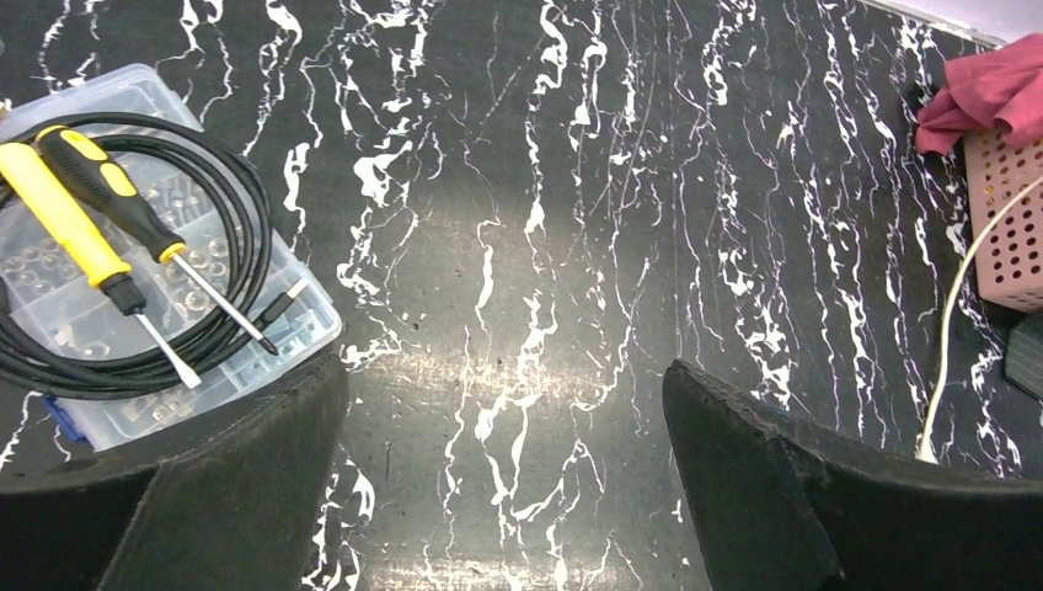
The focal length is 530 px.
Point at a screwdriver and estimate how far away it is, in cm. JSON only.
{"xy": [85, 169], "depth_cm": 25.9}
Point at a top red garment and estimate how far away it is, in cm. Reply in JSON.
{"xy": [990, 99], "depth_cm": 53.2}
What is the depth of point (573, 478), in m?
0.373
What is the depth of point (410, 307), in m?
0.369
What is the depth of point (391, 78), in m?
0.409
